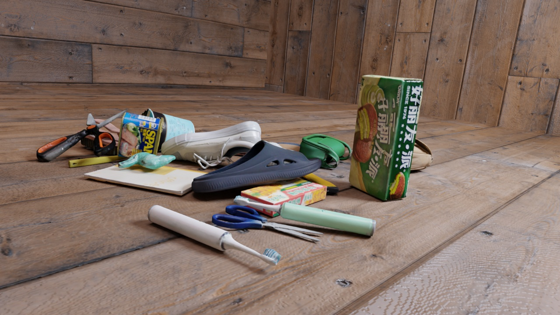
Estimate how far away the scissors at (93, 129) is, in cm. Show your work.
Opposite edges: (38, 148), (126, 111)
Real size across the view ≈ 21.5 cm
Size in the image = √((126 − 38)² + (148 − 111)²) = 95 px
Focal length ≈ 400 px
Depth = focal length × real size ÷ size in the image = 400 × 21.5 ÷ 95 = 90.5 cm
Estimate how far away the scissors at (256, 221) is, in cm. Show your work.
Opposite edges: (212, 216), (322, 233)
Real size across the view ≈ 17.3 cm
Size in the image = √((322 − 212)² + (233 − 216)²) = 111 px
Depth = focal length × real size ÷ size in the image = 400 × 17.3 ÷ 111 = 62.3 cm
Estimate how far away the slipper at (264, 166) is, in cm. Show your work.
Opposite edges: (191, 183), (321, 161)
Real size across the view ≈ 25.1 cm
Size in the image = √((321 − 191)² + (183 − 161)²) = 132 px
Depth = focal length × real size ÷ size in the image = 400 × 25.1 ÷ 132 = 76.1 cm
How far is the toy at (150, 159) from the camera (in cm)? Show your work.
Opposite edges: (118, 166), (175, 157)
Real size across the view ≈ 12.0 cm
Size in the image = √((175 − 118)² + (166 − 157)²) = 58 px
Depth = focal length × real size ÷ size in the image = 400 × 12.0 ÷ 58 = 82.8 cm
